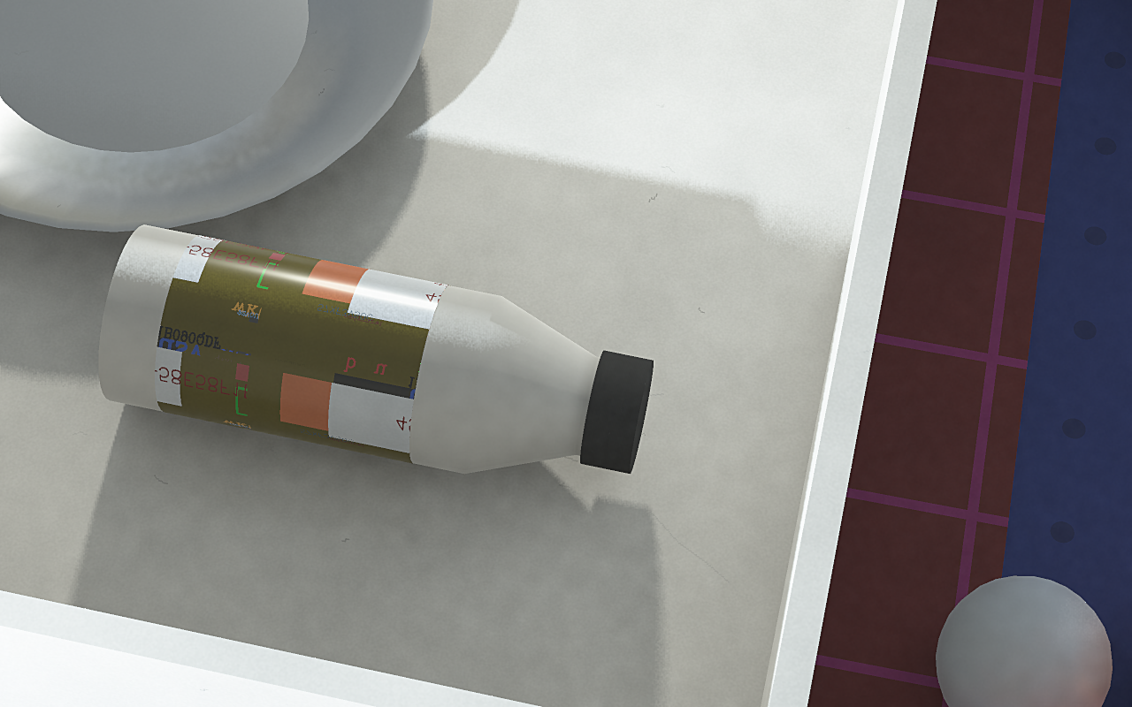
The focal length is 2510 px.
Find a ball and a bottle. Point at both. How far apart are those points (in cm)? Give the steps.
Ball: at (1023, 648), depth ≈ 59.9 cm
Bottle: at (358, 360), depth ≈ 63.1 cm
Difference across the image ≈ 17.5 cm
Depth difference = 63.1 − 59.9 = 3.2 cm
Straight-line distance = √(difference across the image² + depth difference²) = √(17.5² + 3.2²) = 17.8 cm
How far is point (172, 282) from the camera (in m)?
0.638
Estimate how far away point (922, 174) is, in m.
0.722
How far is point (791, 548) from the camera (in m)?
0.646
